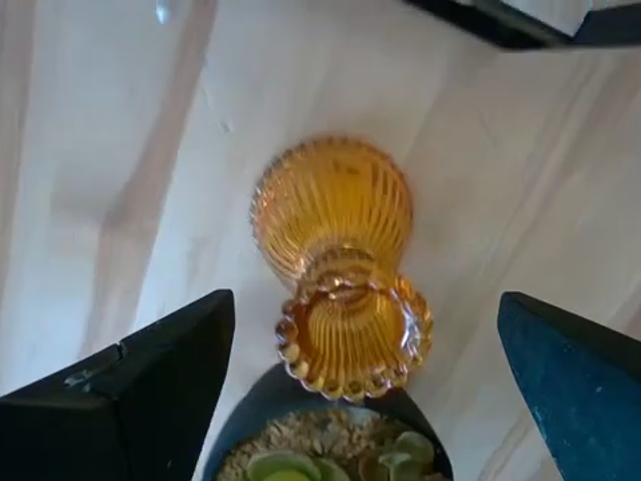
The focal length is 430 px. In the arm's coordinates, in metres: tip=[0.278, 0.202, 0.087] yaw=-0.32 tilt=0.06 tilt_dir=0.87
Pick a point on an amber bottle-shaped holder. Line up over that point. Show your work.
Amber bottle-shaped holder: pixel (331, 209)
Spot straight below the gripper: (369, 320)
Gap right in the picture ~ -0.009 m
Gap up in the picture ~ 0.019 m
Picture right, in the arm's axes = (cos(yaw), sin(yaw)) = (cos(-0.32), sin(-0.32)) = (0.949, -0.315)
Picture up, in the arm's axes = (-sin(yaw), cos(yaw)) = (0.315, 0.949)
Move = gap right * picture right + gap up * picture up = -0.009 * (0.949, -0.315) + 0.019 * (0.315, 0.949) = (-0.003, 0.021) m
Target = tip + move = (0.278, 0.202) + (-0.003, 0.021) = (0.275, 0.223) m
Distance to move = sqrt((-0.003)**2 + 0.021**2) = 0.021 m
Lined up before moving (within 0.02 m)? 0.021 >= 0.02, so no
